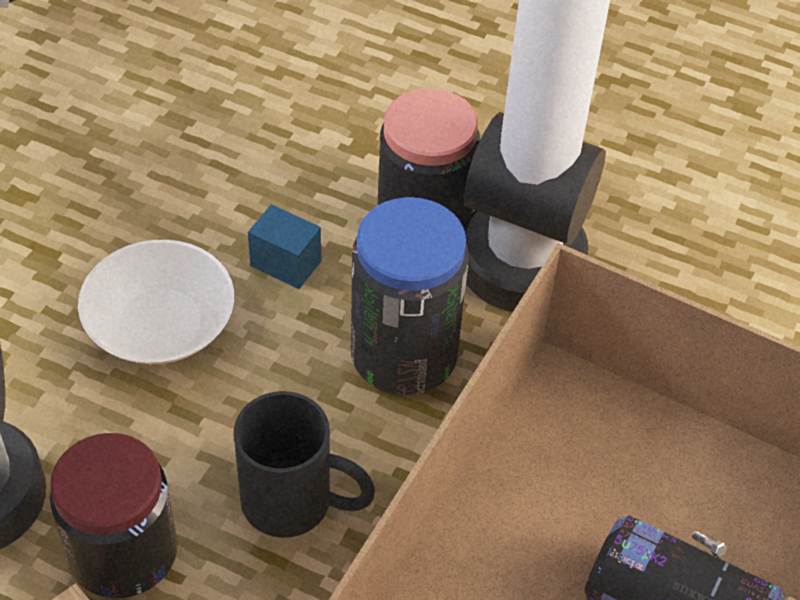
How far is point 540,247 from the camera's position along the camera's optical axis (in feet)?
3.847

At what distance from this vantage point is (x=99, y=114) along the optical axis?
1328 mm

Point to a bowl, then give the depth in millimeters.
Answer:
[156,301], 1197 millimeters

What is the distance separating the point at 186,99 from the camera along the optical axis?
1.344m

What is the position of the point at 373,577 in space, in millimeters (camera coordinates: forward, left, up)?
(983, 18, -185)

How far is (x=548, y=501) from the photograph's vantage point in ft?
3.598

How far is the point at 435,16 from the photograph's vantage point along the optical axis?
142.4 centimetres

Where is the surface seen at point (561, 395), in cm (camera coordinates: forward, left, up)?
(115.5, -12.7, -7.5)

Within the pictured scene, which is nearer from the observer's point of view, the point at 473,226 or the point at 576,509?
the point at 576,509

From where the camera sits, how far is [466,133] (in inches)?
45.69

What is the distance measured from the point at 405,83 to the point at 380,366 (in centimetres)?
34.9

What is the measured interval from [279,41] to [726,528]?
62.6cm

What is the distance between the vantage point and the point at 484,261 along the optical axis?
119.4cm

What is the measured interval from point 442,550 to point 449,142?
31.7cm

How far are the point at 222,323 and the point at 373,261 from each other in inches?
6.48

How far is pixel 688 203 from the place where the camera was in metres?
1.287

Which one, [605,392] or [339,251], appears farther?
[339,251]

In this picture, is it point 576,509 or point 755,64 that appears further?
point 755,64
